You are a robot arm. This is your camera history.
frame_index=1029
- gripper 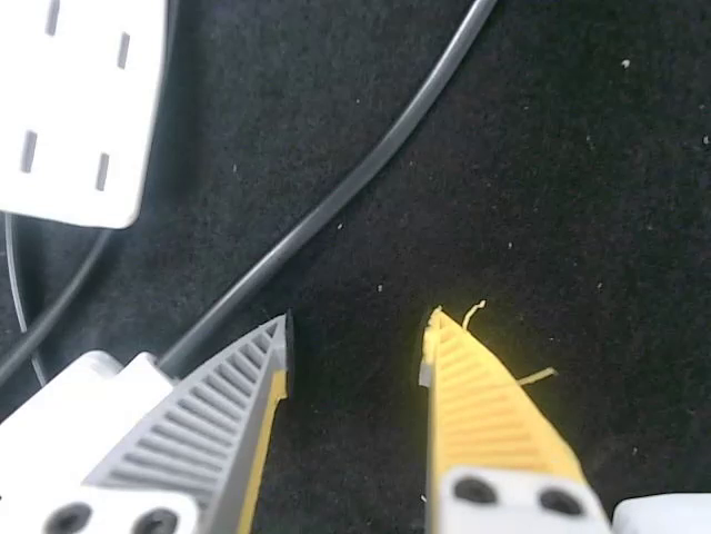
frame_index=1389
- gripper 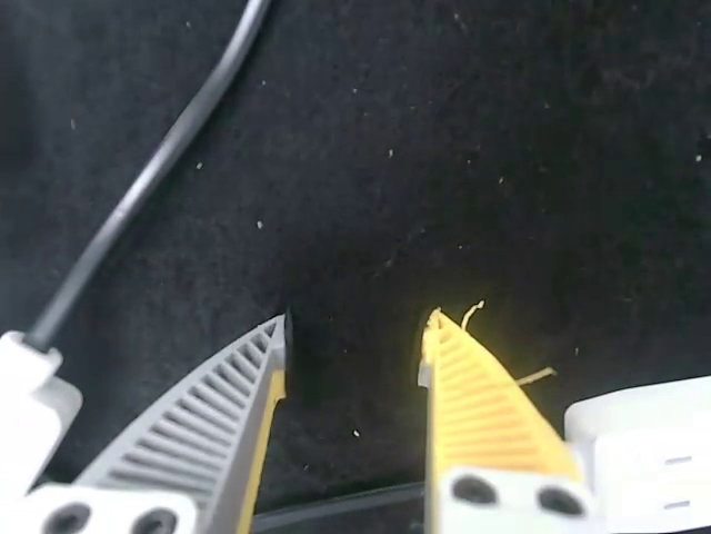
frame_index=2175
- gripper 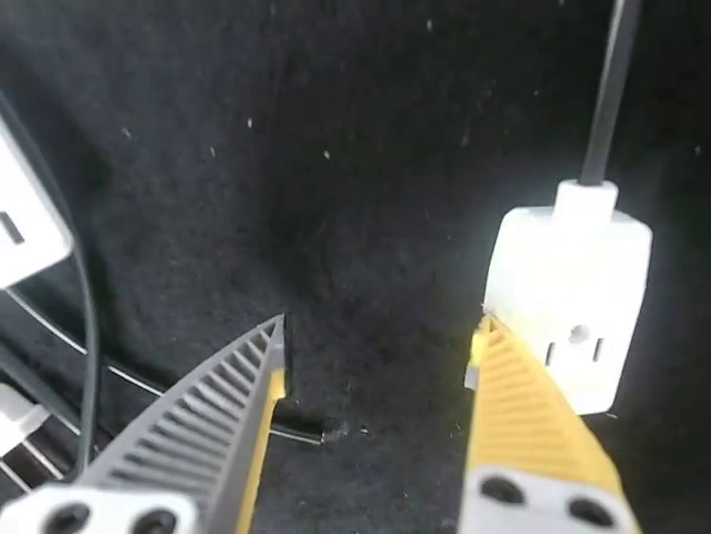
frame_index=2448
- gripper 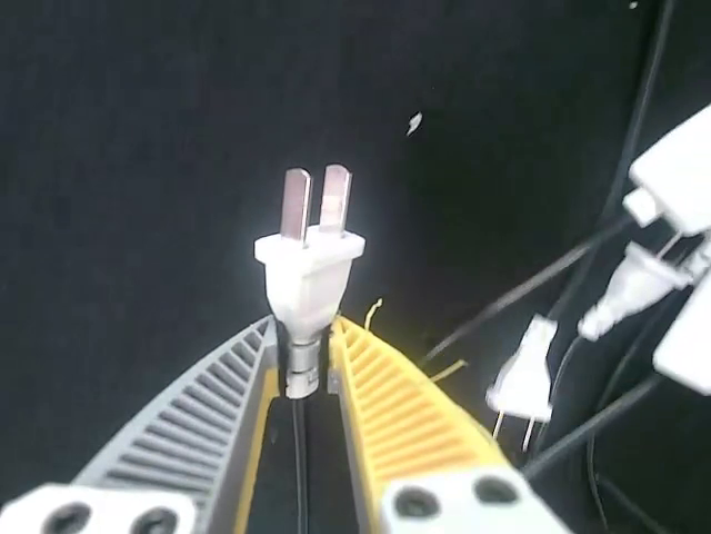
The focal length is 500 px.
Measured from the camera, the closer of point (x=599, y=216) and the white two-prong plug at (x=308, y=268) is the white two-prong plug at (x=308, y=268).
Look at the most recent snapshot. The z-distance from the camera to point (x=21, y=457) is 22.0 cm.
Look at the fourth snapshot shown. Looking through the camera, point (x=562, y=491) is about 21.6 cm away.
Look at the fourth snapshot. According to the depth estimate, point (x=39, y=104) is 17.6 cm from the camera.
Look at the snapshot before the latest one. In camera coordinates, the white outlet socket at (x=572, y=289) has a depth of 11.0 cm.
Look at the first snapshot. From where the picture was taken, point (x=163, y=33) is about 9.7 cm away.
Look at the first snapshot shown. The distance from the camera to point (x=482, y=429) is 8.6 cm.
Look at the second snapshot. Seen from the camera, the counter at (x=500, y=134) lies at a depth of 11.6 cm.
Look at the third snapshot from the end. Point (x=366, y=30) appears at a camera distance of 11.0 cm.
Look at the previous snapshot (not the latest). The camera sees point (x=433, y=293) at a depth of 13.2 cm.
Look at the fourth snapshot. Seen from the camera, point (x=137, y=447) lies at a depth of 8.4 cm.
